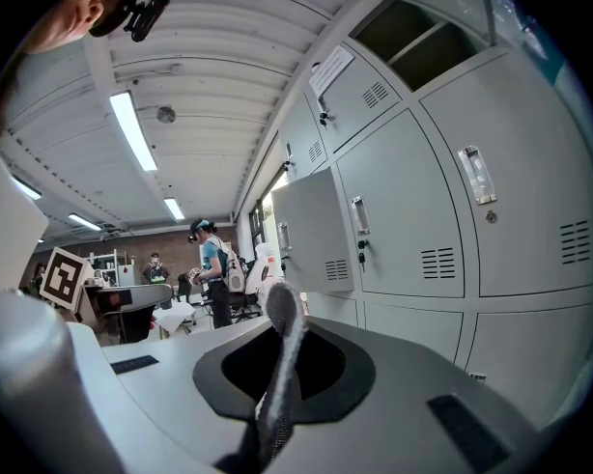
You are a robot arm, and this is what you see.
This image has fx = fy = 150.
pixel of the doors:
(419, 224)
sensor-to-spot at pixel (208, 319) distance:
256 centimeters
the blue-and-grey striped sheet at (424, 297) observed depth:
blue-and-grey striped sheet not found
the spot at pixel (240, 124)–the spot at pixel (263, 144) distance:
41 centimeters
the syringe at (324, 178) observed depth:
can't see any syringe
